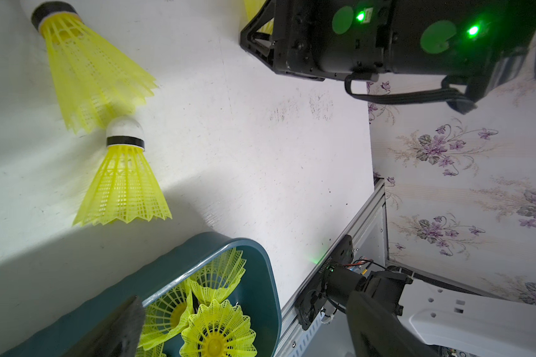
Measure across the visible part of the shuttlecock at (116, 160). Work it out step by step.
Real span ≈ 6.9 cm
Edges: (113, 120), (122, 220)
Span in the image = √((122 − 113)² + (220 − 120)²) = 100 px
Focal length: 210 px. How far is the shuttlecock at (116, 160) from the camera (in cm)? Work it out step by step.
Distance = focal length × real span ÷ span in the image = 210 × 6.9 ÷ 100 = 14.5 cm
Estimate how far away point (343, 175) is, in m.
0.434
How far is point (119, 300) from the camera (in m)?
0.152
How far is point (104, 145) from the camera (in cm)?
16.9
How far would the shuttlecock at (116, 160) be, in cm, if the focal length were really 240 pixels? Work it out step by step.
Distance = focal length × real span ÷ span in the image = 240 × 6.9 ÷ 100 = 16.6 cm
